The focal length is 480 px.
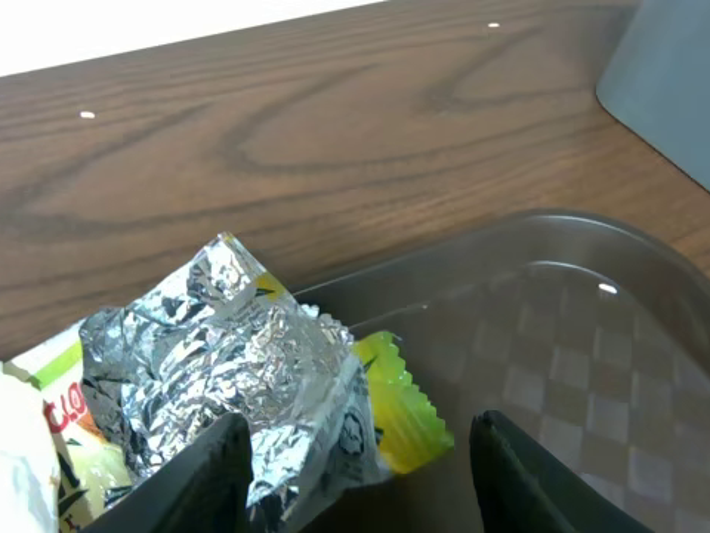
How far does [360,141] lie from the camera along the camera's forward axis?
226 mm

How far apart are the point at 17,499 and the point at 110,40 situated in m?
0.236

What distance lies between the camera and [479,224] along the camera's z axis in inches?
7.70

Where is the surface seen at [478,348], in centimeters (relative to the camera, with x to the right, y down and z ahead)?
(4.1, 2.7, 15.7)

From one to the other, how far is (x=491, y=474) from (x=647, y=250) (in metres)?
0.130

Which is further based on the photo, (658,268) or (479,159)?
(479,159)

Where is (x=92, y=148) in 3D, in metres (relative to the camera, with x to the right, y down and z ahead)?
(-0.119, -0.053, 0.219)

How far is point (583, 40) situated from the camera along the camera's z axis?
288mm

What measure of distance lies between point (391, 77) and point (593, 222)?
0.137 m

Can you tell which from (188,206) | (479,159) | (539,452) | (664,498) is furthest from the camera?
(479,159)

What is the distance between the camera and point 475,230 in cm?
17.8

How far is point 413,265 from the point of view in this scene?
17.2 centimetres

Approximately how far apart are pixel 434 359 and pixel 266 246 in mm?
77

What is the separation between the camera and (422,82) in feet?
0.840

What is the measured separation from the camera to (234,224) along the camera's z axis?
193 millimetres

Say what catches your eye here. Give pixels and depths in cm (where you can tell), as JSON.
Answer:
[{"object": "brown serving tray", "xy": [582, 356], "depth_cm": 15.6}, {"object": "green-and-silver wrapper", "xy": [241, 356]}]

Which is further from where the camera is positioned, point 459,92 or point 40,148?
point 459,92

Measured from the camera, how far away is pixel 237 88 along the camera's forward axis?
249mm
